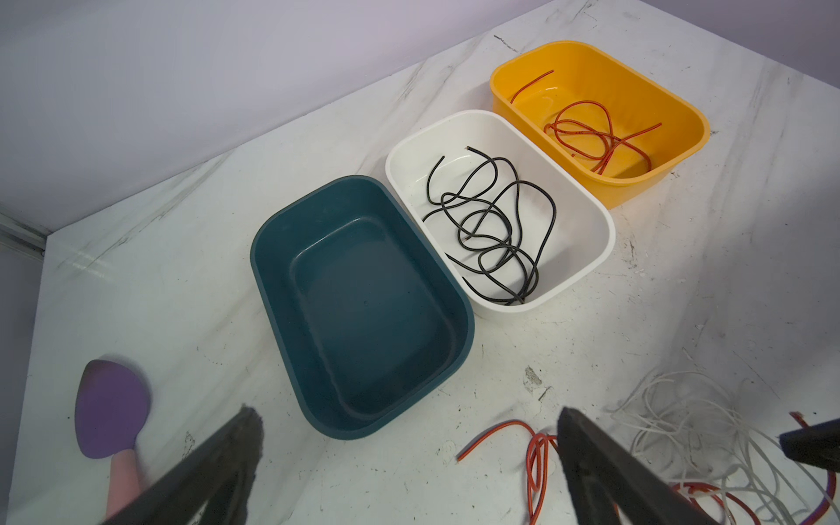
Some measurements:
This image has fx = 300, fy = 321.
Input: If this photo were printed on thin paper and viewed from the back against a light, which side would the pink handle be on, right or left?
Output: right
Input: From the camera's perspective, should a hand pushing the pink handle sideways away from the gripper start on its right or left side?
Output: right
